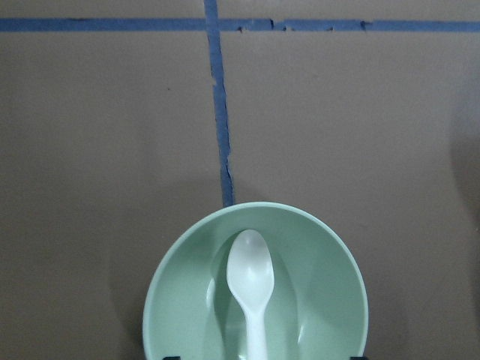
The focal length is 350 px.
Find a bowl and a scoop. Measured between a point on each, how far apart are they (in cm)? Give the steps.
Bowl: pixel (317, 309), depth ≈ 24.6 cm
Scoop: pixel (250, 280), depth ≈ 23.8 cm
Gap across the image ≈ 5.2 cm
Depth gap = 24.6 − 23.8 = 0.8 cm
Distance = √(gap across the image² + depth gap²) = √(5.2² + 0.8²) = 5.3 cm
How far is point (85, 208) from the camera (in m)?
0.243
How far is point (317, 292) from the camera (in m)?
0.245
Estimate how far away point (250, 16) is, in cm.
27.7
